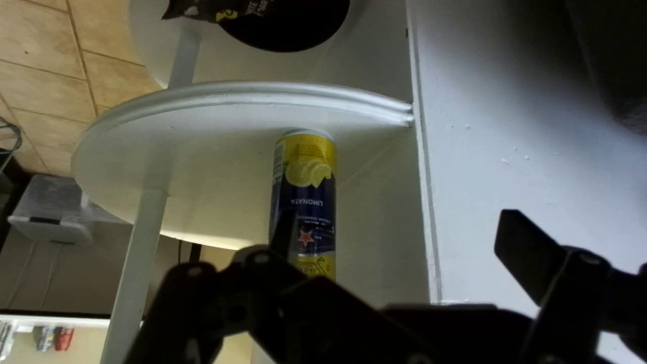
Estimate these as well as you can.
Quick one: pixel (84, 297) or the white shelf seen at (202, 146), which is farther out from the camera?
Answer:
Pixel (84, 297) sits farther back.
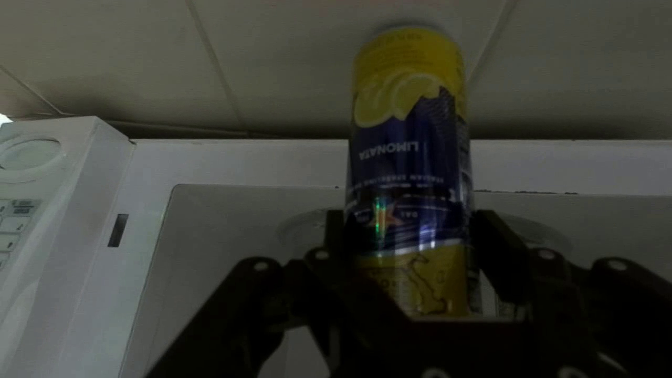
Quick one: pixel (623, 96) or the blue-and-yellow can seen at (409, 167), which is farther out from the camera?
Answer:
Pixel (623, 96) sits farther back.
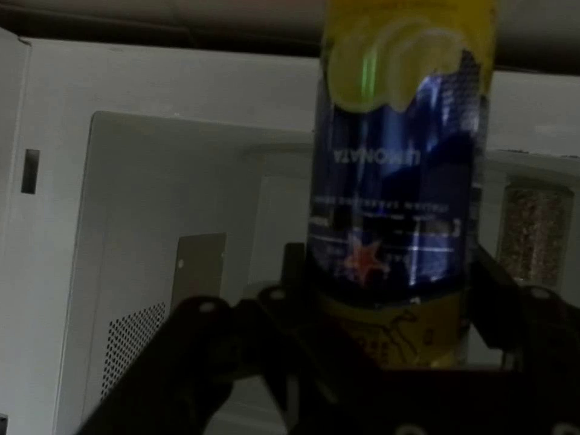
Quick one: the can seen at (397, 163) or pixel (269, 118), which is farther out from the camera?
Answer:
Pixel (269, 118) sits farther back.
